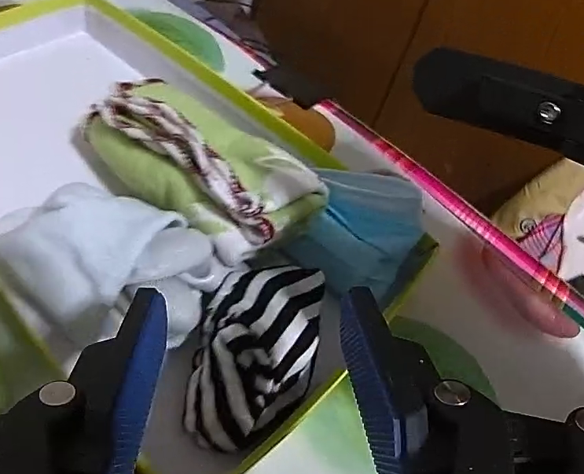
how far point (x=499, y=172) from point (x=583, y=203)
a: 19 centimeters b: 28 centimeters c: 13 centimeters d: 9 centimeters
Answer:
a
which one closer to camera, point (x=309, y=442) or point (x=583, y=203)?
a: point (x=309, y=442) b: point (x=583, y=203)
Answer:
a
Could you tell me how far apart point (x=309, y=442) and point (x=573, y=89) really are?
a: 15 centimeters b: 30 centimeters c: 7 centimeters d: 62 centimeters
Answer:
a
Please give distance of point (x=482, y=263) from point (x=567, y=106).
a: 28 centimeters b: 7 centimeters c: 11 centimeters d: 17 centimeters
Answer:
d
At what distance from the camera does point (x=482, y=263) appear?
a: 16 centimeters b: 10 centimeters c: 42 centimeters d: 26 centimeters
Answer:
d
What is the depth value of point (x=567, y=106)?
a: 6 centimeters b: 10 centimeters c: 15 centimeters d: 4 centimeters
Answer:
b
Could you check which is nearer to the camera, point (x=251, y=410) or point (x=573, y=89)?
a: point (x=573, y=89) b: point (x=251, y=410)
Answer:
a
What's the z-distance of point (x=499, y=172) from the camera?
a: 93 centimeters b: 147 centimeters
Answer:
a
